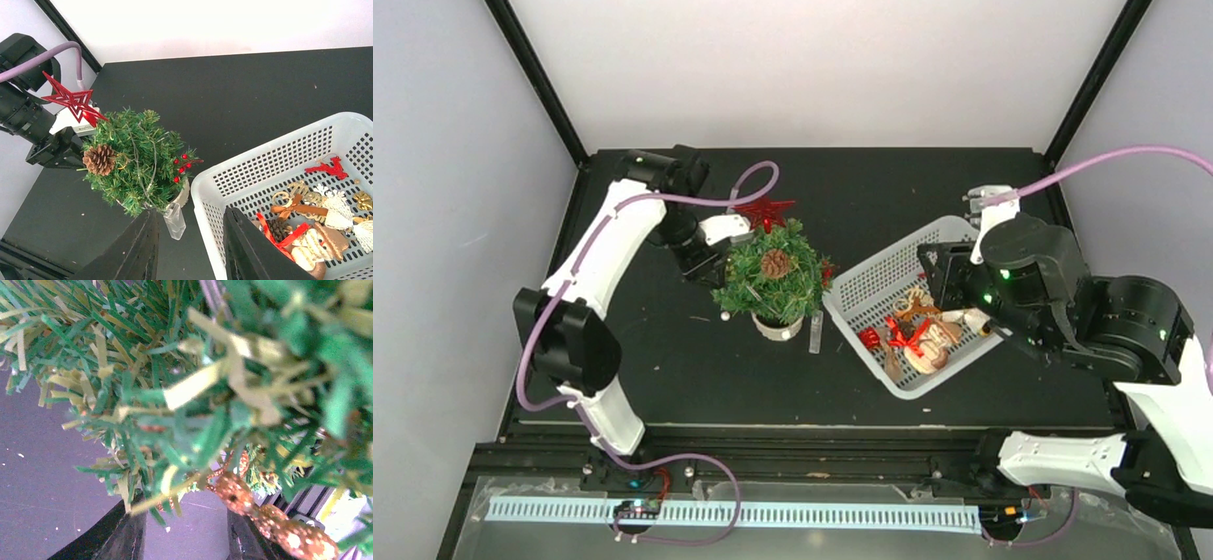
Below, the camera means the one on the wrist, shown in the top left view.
Q: The red star at (72, 99) is on the left or the right of the end effector?
A: left
Q: Report the depth value at the white basket at (280, 151). I need it in centimeters.
A: 44.2cm
Q: Would the hand remain short of the red star at (72, 99) following a 40cm forward move along its axis? (yes/no)
A: no
Q: How much left-right adjustment before the fingers are lined up with the white basket at (280, 151), in centimeters?
A: 17.8cm right
